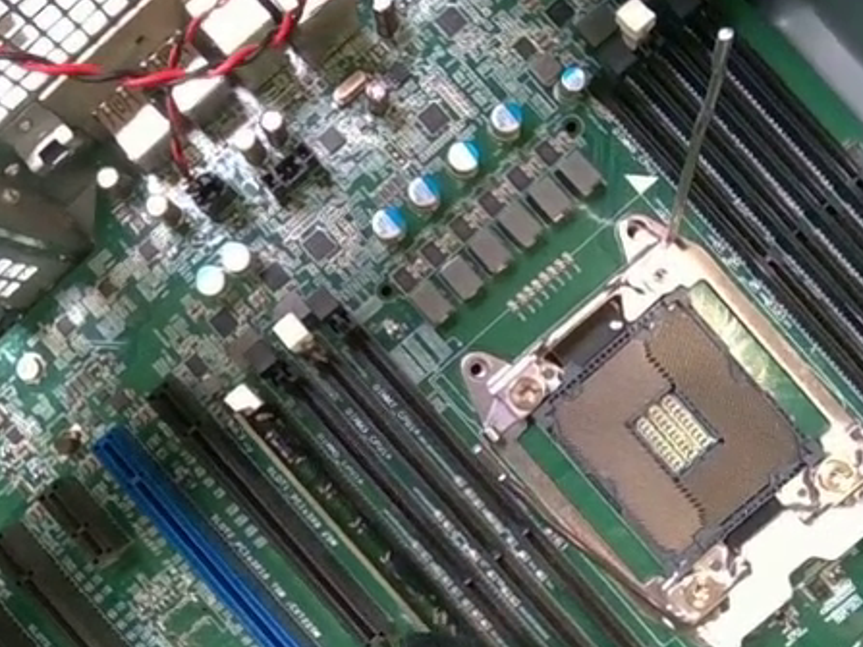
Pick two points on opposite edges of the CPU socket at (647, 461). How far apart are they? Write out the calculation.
Real size ≈ 8.0 cm
Edge pixels: (562, 534), (789, 342)
Size in the image = √((789 − 562)² + (534 − 342)²) = 297 px
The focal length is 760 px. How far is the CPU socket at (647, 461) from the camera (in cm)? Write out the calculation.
Depth = focal length × real size / size in the image = 760 × 8.0 / 297 = 20.5 cm
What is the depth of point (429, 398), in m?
0.209
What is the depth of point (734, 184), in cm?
20.0
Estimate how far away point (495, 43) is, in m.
0.207
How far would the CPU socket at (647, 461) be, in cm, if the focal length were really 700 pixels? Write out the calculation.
Depth = focal length × real size / size in the image = 700 × 8.0 / 297 = 18.9 cm
